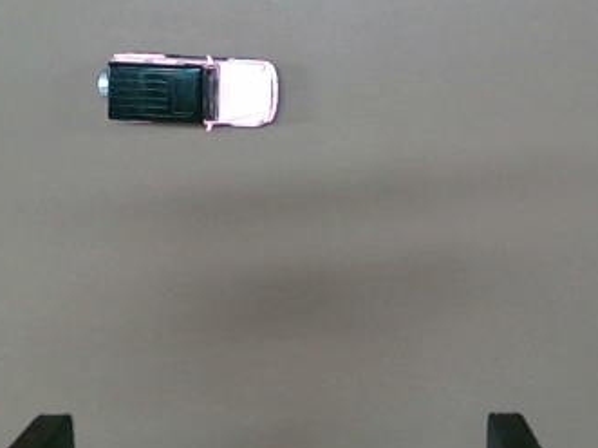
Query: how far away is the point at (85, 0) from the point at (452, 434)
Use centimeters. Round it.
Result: 48 centimeters
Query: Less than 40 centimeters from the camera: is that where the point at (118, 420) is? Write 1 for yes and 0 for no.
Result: 0
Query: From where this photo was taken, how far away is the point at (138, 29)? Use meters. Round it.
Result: 0.54 meters
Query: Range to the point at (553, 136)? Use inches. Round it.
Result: 22 inches
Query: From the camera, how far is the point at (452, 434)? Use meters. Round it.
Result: 0.62 meters
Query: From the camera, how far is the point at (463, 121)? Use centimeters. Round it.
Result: 55 centimeters
